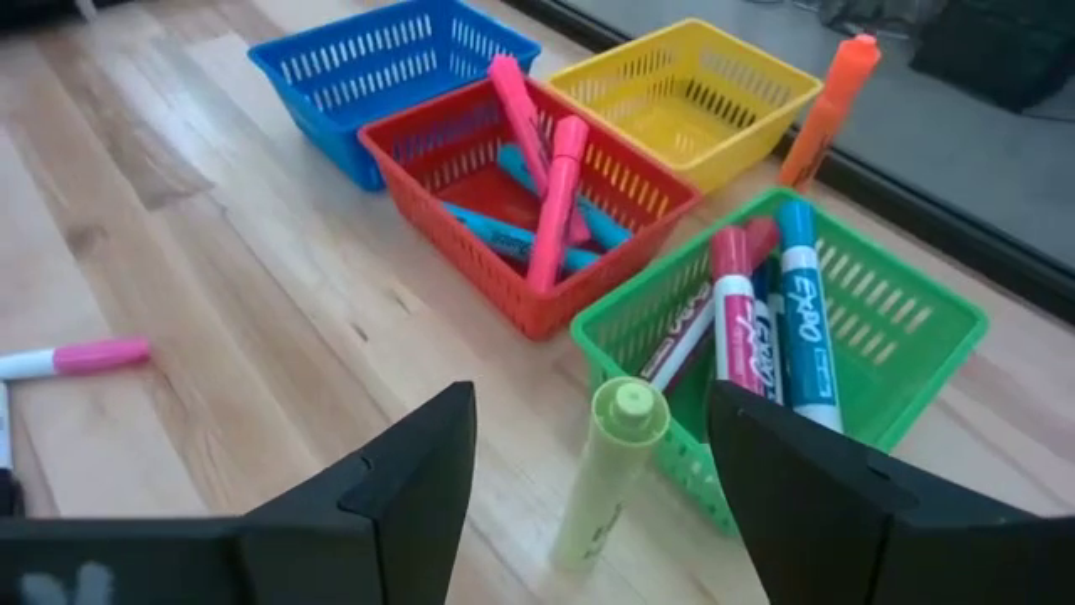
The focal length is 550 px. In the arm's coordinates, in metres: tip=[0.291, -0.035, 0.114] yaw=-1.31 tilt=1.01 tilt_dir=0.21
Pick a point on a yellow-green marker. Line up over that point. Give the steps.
Yellow-green marker: at (600, 471)
Where the gripper would land: (540, 558)
Error right in the image ≈ 0.008 m
Error up in the image ≈ 0.000 m
Image right, in the arm's axes = (cos(yaw), sin(yaw)) = (cos(-1.31), sin(-1.31)) = (0.258, -0.966)
Image up, in the arm's axes = (-sin(yaw), cos(yaw)) = (0.966, 0.258)
Move = error right × image right + error up × image up = 0.008 × (0.258, -0.966) + 0.000 × (0.966, 0.258) = (0.002, -0.008) m
Goal = tip + move = (0.291, -0.035) + (0.002, -0.008) = (0.293, -0.043) m
Length of the move = √(0.002² + (-0.008)²) = 0.008 m
Lined up before moving (within 0.02 m)? 0.008 < 0.02, so yes
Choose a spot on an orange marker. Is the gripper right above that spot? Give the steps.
Orange marker: at (827, 110)
Where the gripper would land: (540, 558)
Error right in the image ≈ 0.138 m
Error up in the image ≈ 0.192 m
Image right, in the arm's axes = (cos(yaw), sin(yaw)) = (cos(-1.31), sin(-1.31)) = (0.258, -0.966)
Image up, in the arm's axes = (-sin(yaw), cos(yaw)) = (0.966, 0.258)
Move = error right × image right + error up × image up = 0.138 × (0.258, -0.966) + 0.192 × (0.966, 0.258) = (0.221, -0.084) m
Goal = tip + move = (0.291, -0.035) + (0.221, -0.084) = (0.512, -0.119) m
Length of the move = √(0.221² + (-0.084)²) = 0.236 m
Lined up (within 0.02 m)? 0.236 ≥ 0.02, so no
